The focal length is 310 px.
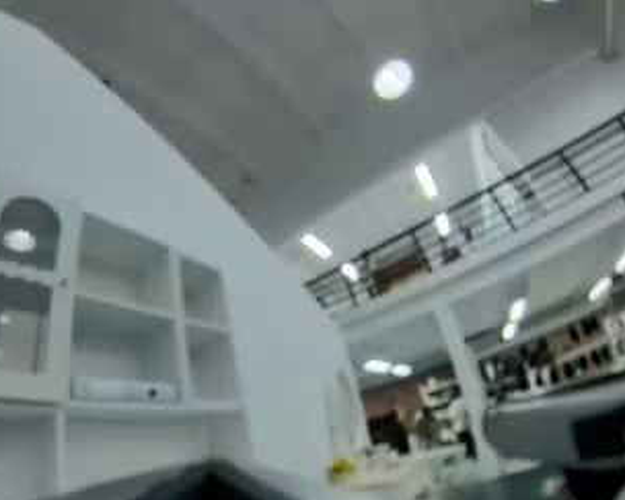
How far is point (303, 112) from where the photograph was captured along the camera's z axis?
5.76 meters

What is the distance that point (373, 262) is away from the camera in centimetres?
594.7

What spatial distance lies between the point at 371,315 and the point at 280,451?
387.4cm

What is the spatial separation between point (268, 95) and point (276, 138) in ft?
2.89

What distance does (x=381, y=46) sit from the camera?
527.3 centimetres

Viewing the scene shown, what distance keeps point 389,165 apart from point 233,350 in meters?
5.29

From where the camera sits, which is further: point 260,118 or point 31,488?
point 260,118

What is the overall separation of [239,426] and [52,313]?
802mm

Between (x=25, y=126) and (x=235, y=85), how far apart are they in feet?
14.54

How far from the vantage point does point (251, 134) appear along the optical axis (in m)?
5.70

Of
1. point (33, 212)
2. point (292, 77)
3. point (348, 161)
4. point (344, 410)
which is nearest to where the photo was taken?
point (33, 212)

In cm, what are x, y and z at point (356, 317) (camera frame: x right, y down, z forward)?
(74.6, 108.5, 516.0)

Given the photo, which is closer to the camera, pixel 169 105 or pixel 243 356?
pixel 243 356

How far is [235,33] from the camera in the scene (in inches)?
169.39

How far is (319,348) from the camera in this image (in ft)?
8.22

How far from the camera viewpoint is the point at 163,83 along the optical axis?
4.35m

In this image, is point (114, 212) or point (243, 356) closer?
point (114, 212)

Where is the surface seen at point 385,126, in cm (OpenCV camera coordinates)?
(141.1, -228.8, 601.1)

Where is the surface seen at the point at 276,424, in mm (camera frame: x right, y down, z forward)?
(-150, 942, 1519)

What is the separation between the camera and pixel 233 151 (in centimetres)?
578.8

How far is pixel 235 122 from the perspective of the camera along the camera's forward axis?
5.38m

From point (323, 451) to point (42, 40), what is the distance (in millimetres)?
3374

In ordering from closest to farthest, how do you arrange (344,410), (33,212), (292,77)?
(33,212)
(344,410)
(292,77)
